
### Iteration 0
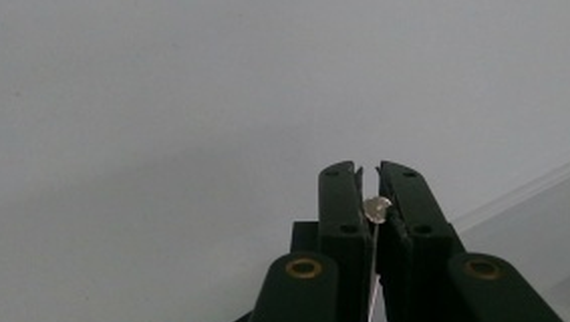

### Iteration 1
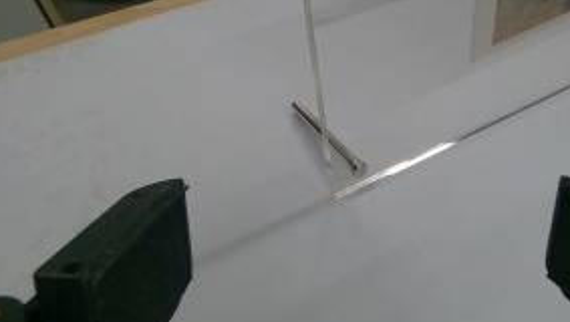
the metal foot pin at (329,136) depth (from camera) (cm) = 24
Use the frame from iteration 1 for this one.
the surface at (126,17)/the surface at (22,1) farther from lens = surface at (22,1)
